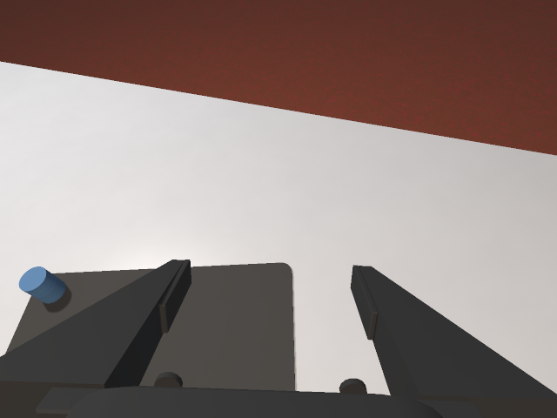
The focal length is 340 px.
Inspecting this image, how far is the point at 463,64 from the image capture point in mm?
1584

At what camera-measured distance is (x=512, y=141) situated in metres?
1.28

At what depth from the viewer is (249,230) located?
0.39 m

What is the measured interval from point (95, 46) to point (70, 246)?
2.13 metres

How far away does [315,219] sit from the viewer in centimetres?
39.1

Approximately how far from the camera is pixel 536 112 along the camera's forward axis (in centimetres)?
135.3

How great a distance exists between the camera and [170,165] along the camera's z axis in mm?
466

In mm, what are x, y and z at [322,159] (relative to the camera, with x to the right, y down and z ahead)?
(57, -64, 444)

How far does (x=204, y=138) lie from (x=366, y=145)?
0.23 metres

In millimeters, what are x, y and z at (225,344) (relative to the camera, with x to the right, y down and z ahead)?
(-49, 125, 316)

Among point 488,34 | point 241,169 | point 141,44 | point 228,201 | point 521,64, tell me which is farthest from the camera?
point 141,44

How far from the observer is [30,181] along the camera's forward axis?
476 mm

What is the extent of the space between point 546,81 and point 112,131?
1731mm

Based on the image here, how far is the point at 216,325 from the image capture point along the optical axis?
32.8 centimetres

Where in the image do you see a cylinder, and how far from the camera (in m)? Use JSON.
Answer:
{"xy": [42, 285], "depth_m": 0.338}

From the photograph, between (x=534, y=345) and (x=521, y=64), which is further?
(x=521, y=64)

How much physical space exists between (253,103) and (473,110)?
3.050 feet

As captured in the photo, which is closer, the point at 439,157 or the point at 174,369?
the point at 174,369
